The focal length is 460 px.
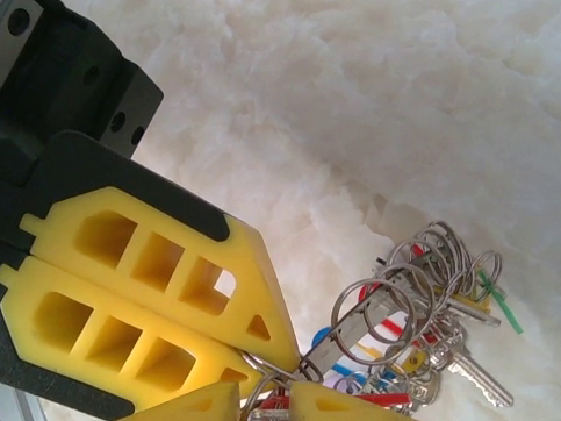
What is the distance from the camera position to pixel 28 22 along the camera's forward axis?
0.341 feet

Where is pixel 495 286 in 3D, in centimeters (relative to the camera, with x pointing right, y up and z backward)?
(11.2, -4.0, -24.0)

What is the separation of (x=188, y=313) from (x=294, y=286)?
0.19m

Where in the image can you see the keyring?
[414,307]

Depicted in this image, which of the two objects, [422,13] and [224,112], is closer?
[422,13]

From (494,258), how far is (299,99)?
0.17m

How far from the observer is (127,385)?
0.310ft

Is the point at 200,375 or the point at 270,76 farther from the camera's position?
the point at 270,76

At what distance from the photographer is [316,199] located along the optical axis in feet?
0.98

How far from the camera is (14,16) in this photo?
0.10m

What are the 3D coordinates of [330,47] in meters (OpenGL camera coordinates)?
(0.036, 0.119, -0.340)

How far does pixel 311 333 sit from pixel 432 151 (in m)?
0.13

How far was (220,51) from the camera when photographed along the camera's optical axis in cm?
38.3

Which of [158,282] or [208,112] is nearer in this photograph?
[158,282]

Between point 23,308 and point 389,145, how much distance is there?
0.804 feet

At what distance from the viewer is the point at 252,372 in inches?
4.03

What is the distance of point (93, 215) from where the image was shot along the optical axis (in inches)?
3.57

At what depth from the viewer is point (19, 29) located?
4.04 inches
